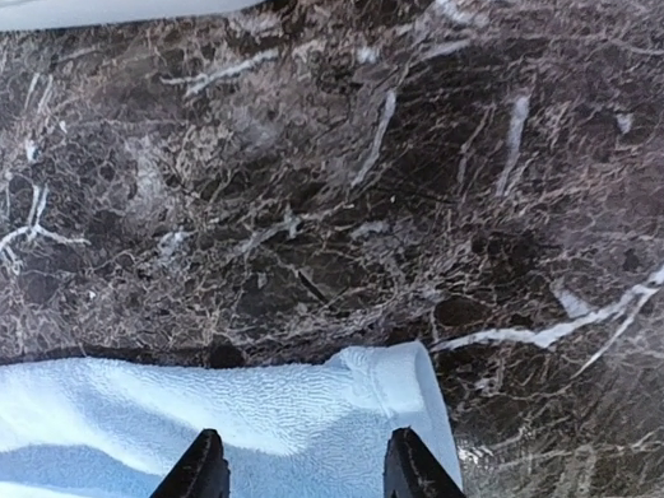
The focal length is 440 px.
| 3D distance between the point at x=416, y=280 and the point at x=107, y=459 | 17.0 centimeters |
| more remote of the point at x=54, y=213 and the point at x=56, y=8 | the point at x=54, y=213 |
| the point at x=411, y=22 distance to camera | 16.4 centimeters |
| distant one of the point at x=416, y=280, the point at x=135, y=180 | the point at x=135, y=180 |
